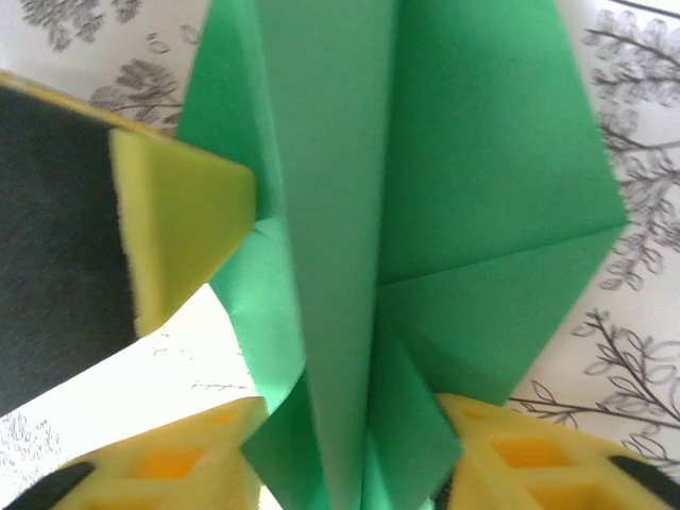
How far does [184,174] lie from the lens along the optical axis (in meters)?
0.072

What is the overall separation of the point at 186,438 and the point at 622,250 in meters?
0.086

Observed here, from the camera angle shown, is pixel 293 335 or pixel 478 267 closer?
pixel 478 267

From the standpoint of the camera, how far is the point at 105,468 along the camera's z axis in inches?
2.41

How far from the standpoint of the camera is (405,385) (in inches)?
2.99

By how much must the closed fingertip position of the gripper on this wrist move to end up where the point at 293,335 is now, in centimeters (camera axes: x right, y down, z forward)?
(-1.4, -1.5, 1.3)

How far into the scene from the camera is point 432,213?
86 millimetres

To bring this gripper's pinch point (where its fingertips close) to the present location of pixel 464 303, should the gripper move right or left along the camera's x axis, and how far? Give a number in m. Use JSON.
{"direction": "right", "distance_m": 0.024}

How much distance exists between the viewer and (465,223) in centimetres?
8.4

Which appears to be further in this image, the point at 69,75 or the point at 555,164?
the point at 69,75

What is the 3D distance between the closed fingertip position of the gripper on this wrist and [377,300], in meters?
0.026

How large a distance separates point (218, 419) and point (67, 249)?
0.040 meters

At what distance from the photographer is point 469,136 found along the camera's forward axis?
8.0 centimetres

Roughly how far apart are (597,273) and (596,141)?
2.5 centimetres

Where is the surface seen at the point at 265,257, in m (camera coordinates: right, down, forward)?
(-0.020, 0.001, 0.104)

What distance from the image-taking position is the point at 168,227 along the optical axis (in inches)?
2.75

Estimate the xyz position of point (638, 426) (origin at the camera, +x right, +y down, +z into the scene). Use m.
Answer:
(0.060, 0.035, 0.083)

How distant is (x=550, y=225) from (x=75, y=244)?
3.23 inches

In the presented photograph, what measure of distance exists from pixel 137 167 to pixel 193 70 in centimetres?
4.4

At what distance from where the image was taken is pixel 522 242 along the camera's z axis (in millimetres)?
81

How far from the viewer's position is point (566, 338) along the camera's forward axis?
0.084m

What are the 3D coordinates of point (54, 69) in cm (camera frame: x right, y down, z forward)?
(-8.5, -5.4, 12.0)

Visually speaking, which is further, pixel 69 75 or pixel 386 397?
pixel 69 75

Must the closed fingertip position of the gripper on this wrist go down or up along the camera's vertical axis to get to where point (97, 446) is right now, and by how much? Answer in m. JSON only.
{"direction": "down", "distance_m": 0.035}
